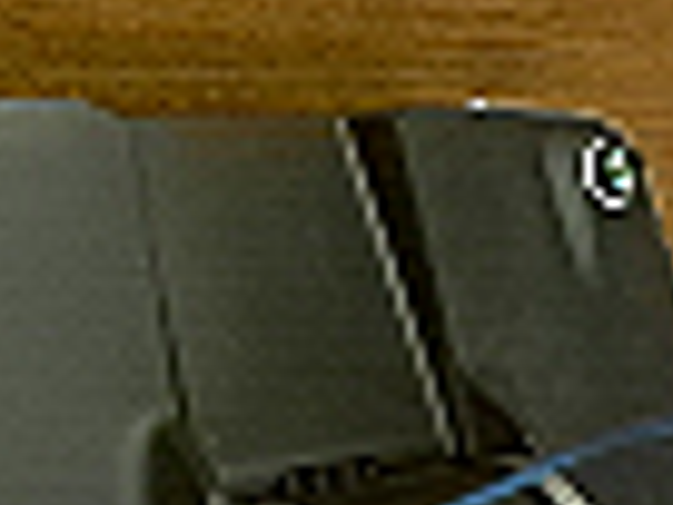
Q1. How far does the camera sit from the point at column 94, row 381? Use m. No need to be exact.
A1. 0.46 m.

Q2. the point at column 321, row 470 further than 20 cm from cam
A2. Yes.

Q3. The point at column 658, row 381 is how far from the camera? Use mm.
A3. 674 mm.

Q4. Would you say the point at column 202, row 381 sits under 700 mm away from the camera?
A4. Yes.

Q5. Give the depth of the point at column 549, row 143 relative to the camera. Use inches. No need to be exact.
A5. 27 in.

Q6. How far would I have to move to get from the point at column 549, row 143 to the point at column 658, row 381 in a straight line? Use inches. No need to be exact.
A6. 7 in.

